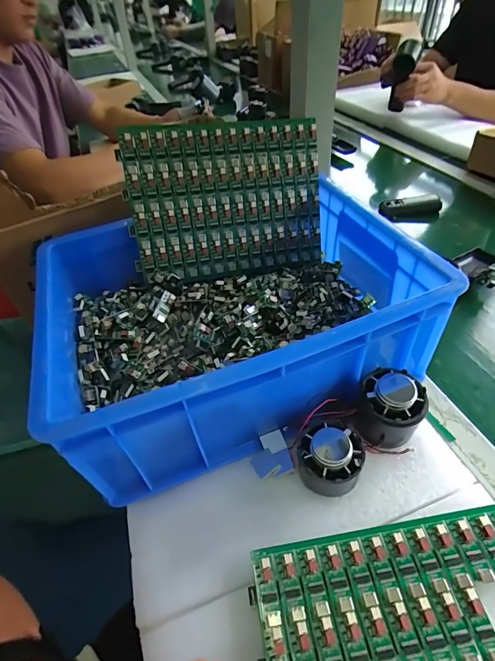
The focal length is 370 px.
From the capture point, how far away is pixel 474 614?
23.4 cm

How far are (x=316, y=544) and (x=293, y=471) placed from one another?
59 mm

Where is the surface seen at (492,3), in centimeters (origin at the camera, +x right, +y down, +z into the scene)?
(71.5, -95.4, 108.3)

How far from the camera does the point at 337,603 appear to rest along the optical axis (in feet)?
0.79

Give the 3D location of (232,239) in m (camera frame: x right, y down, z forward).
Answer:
(-0.017, -0.107, 0.438)

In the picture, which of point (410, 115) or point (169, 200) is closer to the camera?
point (169, 200)

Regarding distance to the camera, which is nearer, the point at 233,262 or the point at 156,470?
the point at 156,470

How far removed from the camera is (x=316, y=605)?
0.793 ft

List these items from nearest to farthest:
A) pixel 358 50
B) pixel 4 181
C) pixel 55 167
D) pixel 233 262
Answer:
pixel 233 262
pixel 4 181
pixel 55 167
pixel 358 50

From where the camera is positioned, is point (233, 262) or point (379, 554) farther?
point (233, 262)

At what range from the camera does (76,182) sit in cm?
81.8

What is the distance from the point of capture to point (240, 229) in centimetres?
43.8

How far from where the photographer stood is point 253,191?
0.43 metres

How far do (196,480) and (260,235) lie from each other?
0.921 ft

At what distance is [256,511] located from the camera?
30.1cm

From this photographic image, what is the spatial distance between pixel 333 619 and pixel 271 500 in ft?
0.29

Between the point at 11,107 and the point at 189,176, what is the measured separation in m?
0.73

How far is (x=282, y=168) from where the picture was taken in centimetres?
43.0

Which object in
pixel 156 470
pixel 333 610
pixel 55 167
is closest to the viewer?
pixel 333 610

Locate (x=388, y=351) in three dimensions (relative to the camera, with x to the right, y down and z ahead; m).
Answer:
(0.127, 0.019, 0.336)

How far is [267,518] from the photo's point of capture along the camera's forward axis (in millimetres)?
296

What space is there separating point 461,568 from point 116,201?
1.587 feet

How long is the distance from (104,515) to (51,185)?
825mm
